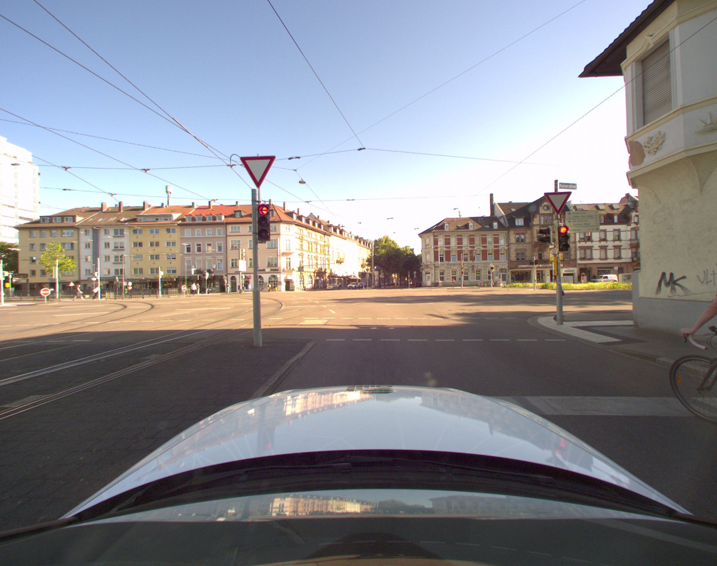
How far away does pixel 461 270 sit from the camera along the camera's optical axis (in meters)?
51.8

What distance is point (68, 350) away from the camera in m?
6.38

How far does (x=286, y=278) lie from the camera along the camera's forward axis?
5835 centimetres

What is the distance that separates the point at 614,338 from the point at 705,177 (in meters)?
3.86

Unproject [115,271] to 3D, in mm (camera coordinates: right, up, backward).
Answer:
(-51441, 2491, -60736)

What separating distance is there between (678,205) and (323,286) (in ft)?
226

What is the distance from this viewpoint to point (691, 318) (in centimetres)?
278

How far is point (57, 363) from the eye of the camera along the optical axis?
5.29 meters

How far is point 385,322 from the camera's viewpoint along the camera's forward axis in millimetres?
9684

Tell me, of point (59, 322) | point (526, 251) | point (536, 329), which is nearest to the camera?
point (536, 329)

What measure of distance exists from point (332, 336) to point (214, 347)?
278 centimetres

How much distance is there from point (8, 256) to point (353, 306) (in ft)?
321

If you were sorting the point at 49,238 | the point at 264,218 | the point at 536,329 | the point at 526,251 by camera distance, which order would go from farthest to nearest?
1. the point at 49,238
2. the point at 526,251
3. the point at 536,329
4. the point at 264,218

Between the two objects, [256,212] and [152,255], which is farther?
[152,255]

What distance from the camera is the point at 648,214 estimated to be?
7.06 metres

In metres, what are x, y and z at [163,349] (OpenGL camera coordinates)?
(-4.21, -1.41, -6.22)

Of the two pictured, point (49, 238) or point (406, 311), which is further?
point (49, 238)

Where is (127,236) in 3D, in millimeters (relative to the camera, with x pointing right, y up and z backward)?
(-48098, 9680, -59624)

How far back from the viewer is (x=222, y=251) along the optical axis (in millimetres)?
58994

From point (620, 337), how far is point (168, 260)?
231 feet

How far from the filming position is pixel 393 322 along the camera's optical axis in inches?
381

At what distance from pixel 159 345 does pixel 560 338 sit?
384 inches
